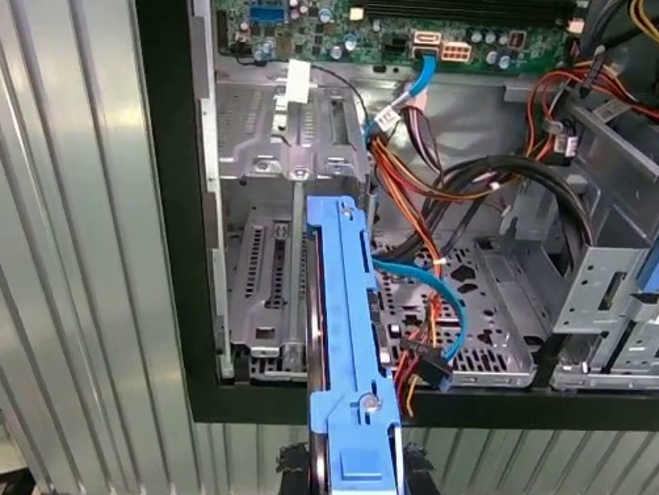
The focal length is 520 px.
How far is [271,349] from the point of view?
1.030 ft

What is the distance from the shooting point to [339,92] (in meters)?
0.366

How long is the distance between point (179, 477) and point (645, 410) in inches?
21.76

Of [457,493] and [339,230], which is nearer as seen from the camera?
[339,230]

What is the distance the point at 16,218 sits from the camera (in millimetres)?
441

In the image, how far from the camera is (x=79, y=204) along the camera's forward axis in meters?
0.437

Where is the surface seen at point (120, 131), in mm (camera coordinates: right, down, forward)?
(-164, -90, 404)

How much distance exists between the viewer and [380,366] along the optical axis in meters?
0.159

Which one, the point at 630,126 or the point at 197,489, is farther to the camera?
the point at 197,489

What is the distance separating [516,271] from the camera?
432mm

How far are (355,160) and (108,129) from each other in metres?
0.233

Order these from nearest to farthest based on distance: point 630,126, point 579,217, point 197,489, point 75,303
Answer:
point 579,217
point 630,126
point 75,303
point 197,489

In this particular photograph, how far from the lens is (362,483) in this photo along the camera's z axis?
0.127 metres

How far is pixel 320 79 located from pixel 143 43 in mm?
186

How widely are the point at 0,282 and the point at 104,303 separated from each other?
9.5cm

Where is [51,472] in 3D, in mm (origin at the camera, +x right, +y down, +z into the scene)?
(-360, 291, 646)

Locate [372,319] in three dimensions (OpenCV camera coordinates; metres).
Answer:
(0.014, 0.024, 0.174)

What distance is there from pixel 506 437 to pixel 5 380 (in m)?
0.580

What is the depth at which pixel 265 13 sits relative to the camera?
0.338 meters

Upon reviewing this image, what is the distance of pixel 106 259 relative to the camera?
0.469 metres

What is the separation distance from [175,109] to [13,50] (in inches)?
9.27

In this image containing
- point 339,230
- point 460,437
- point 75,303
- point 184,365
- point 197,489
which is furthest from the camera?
point 197,489

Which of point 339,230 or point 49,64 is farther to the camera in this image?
point 49,64
